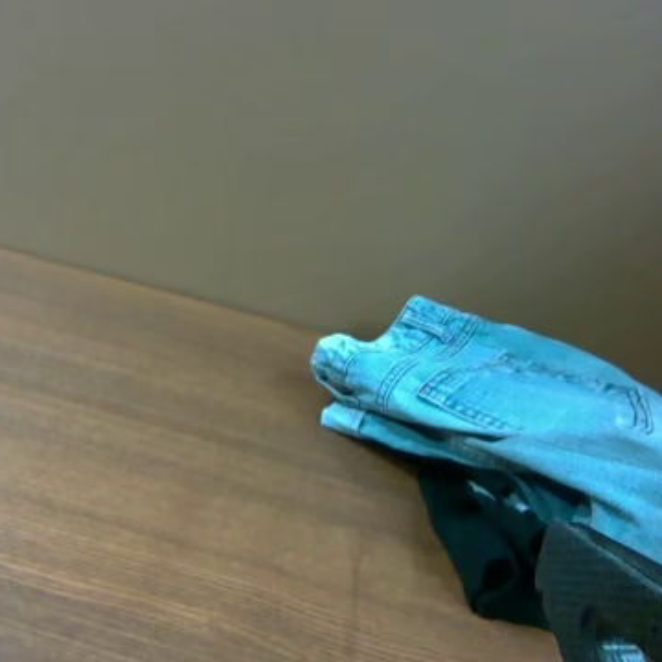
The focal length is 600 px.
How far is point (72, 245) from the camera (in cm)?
62.0
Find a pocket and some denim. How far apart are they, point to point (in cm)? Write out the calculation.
Pocket: at (515, 396), depth ≈ 40.0 cm
Denim: at (466, 392), depth ≈ 40.8 cm
Offset across the image ≈ 3.1 cm
Depth offset = 40.8 − 40.0 = 0.8 cm
Straight-line distance = √(offset across the image² + depth offset²) = √(3.1² + 0.8²) = 3.2 cm
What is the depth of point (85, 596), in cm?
29.1
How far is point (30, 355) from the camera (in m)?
0.466
